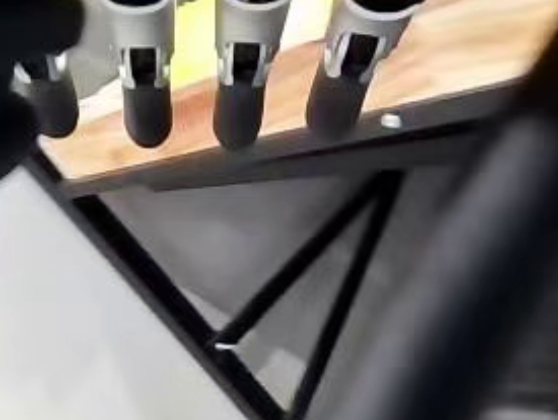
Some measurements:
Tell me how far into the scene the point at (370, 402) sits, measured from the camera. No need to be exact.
Approx. 4 cm

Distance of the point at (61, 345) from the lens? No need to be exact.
Approx. 77 cm

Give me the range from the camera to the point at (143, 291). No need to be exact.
Approx. 87 cm

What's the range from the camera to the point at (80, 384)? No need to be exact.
Approx. 78 cm

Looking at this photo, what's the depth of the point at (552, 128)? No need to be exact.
Approx. 5 cm

